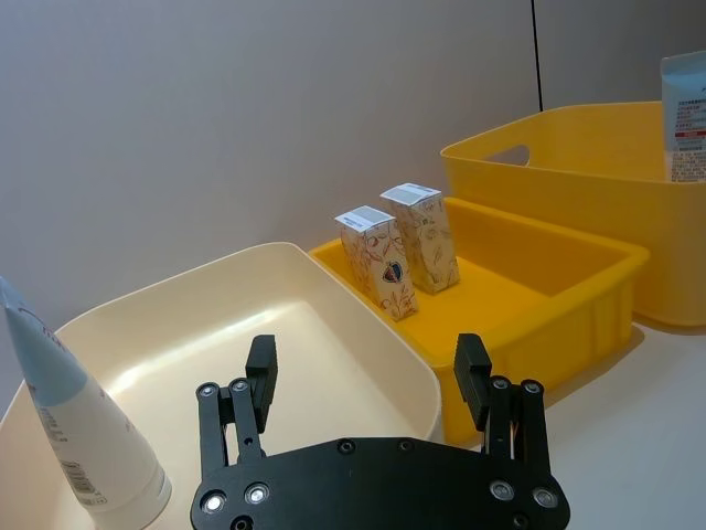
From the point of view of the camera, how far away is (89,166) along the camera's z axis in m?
0.394

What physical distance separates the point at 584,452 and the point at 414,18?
44.4 cm

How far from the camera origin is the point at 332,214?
0.503 m

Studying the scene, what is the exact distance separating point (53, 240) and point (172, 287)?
0.114 meters

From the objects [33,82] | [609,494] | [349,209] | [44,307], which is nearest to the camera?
[609,494]

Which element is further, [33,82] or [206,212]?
[206,212]

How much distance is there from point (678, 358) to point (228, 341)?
0.387 meters

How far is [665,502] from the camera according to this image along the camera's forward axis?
0.708 feet

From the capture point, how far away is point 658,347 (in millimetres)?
304

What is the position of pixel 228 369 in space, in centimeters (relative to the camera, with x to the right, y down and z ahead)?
(-11.7, 9.7, 41.2)

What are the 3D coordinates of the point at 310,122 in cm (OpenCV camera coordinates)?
(-4.4, -15.4, 46.0)

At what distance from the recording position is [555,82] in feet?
1.865

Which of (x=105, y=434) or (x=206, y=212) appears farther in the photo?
(x=206, y=212)

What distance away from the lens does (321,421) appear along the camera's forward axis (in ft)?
1.060

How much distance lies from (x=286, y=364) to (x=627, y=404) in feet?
0.868

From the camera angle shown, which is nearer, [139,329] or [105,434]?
[105,434]

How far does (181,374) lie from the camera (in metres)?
0.424

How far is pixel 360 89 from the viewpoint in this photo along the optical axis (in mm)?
471

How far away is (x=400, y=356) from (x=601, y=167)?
0.415 m

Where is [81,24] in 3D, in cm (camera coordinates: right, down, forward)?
(-22.7, -20.3, 36.1)

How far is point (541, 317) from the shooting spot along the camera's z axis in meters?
0.255

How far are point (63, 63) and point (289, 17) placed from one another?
0.205 metres

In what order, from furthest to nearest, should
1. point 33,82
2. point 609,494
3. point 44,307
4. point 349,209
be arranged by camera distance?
1. point 349,209
2. point 44,307
3. point 33,82
4. point 609,494
